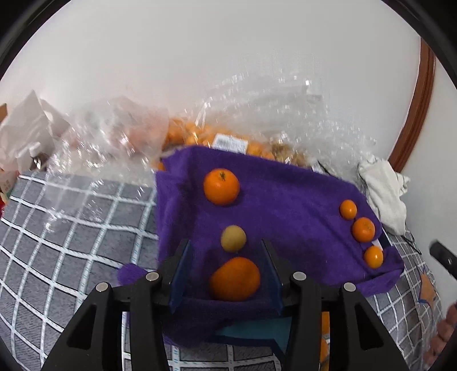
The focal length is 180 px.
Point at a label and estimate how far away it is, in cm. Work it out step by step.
Position in the image: (230, 142)
Edge pixels: (213, 140), (247, 147)
Apparent span = √((247 - 213)² + (147 - 140)²) = 35 px
Real span ≈ 5.9 cm
Depth = focal length · real span / apparent span = 180 · 5.9 / 35 = 30.3 cm
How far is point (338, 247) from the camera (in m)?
0.20
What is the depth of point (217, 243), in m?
0.17
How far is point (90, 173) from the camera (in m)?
0.18
